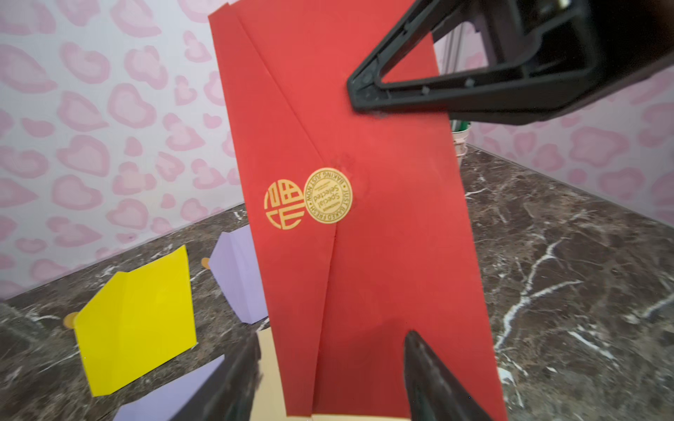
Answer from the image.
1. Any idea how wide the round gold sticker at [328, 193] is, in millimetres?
Approximately 24mm.
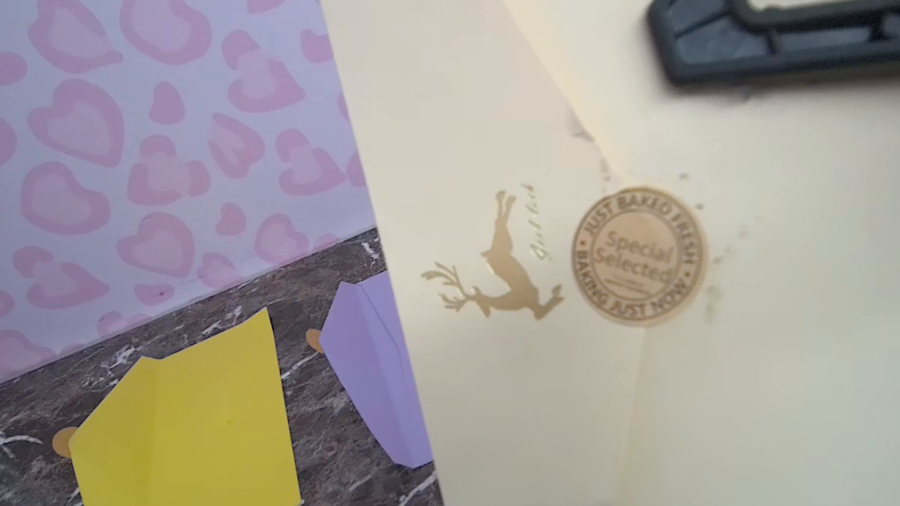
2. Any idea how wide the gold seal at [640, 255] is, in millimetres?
Approximately 24mm.
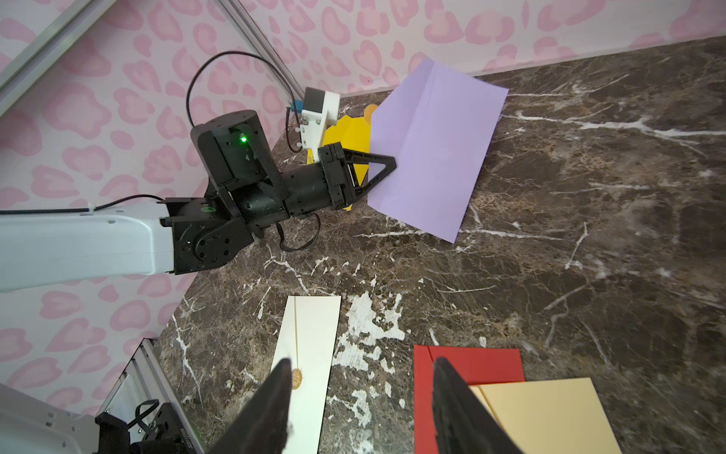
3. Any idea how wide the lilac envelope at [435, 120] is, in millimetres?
Approximately 160mm.
